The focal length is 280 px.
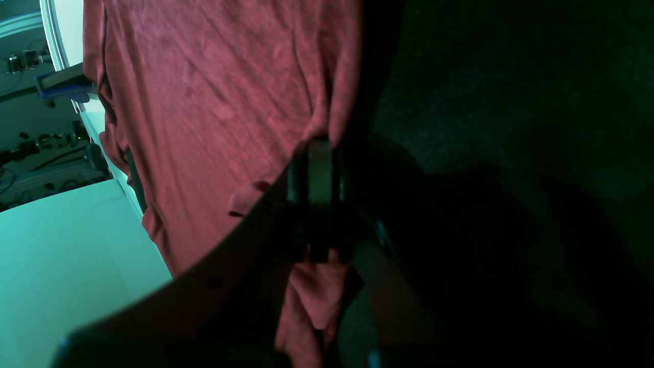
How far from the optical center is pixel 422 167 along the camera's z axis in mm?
93

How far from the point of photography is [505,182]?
76 mm

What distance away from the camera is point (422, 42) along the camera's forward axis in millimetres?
80

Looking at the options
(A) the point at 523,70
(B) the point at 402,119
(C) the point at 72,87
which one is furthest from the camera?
(C) the point at 72,87

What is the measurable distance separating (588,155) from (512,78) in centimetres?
2.4

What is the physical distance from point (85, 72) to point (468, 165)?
46.5 centimetres

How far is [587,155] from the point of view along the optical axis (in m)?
0.061

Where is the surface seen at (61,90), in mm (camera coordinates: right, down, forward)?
(-355, -125, 368)

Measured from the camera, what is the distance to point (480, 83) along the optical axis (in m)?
0.073

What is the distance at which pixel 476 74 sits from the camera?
0.073 metres

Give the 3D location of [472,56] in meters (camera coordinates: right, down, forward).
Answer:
(0.037, -0.033, 0.072)

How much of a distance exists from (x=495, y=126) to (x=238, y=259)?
7.3 cm

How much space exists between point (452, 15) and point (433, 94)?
20mm

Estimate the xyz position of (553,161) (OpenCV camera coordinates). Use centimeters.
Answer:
(5.4, -0.5, 6.7)

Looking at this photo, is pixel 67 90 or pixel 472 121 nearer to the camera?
pixel 472 121

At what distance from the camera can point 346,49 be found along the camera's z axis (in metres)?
0.095

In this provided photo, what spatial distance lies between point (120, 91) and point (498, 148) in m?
0.388

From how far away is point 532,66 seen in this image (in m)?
0.064

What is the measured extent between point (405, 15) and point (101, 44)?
1.205ft

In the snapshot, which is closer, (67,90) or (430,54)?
(430,54)

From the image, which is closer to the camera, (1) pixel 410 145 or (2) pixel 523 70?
(2) pixel 523 70

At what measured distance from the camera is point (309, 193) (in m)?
0.091

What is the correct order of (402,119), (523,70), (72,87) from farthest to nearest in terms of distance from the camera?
(72,87)
(402,119)
(523,70)
